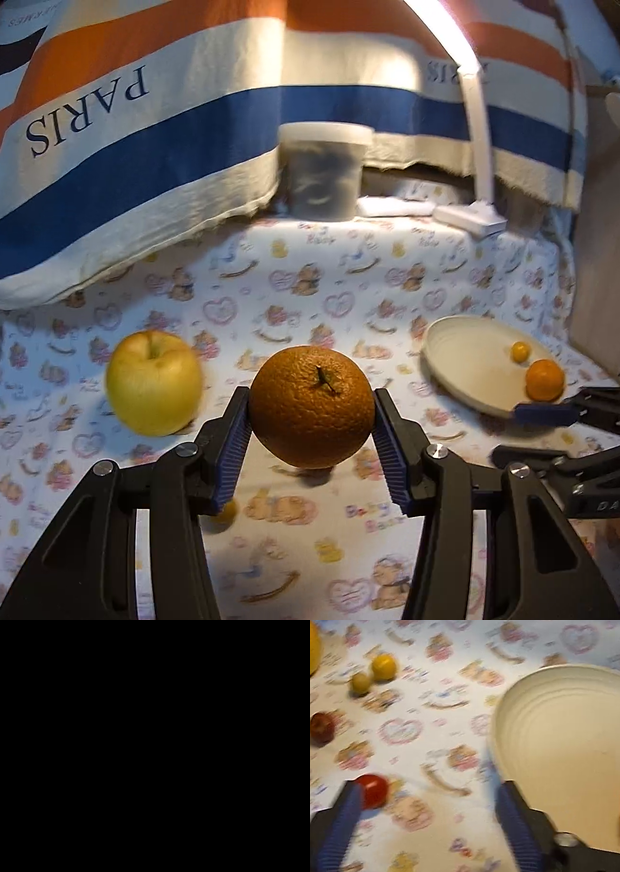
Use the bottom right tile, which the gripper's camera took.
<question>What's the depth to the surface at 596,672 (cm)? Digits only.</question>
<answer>24.3</answer>
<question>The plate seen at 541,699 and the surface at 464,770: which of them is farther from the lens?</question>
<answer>plate seen at 541,699</answer>
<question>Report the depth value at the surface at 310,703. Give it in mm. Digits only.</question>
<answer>255</answer>
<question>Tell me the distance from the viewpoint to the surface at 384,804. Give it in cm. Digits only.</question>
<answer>17.7</answer>
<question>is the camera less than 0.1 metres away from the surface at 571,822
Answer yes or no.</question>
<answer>No</answer>
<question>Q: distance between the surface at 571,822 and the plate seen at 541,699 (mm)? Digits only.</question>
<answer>119</answer>
